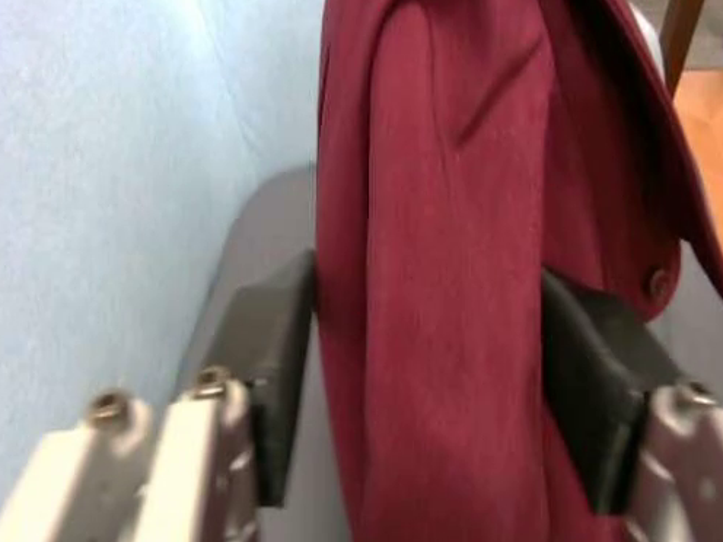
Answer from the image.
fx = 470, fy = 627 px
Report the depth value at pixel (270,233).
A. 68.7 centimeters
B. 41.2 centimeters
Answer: A. 68.7 centimeters
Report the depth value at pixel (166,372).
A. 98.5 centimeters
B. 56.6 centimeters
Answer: B. 56.6 centimeters
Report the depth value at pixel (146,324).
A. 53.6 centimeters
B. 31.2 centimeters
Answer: A. 53.6 centimeters
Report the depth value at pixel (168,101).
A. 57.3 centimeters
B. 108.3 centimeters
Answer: A. 57.3 centimeters
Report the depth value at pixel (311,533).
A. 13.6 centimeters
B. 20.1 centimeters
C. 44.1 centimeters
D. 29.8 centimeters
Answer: C. 44.1 centimeters
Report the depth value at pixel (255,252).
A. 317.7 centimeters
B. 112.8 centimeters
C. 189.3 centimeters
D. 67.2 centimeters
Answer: D. 67.2 centimeters
